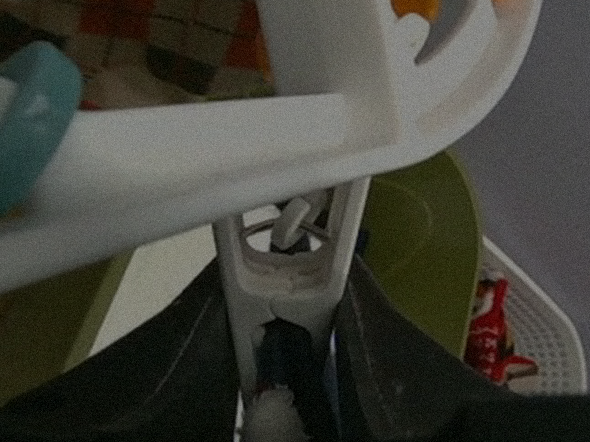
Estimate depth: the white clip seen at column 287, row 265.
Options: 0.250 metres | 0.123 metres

0.123 metres

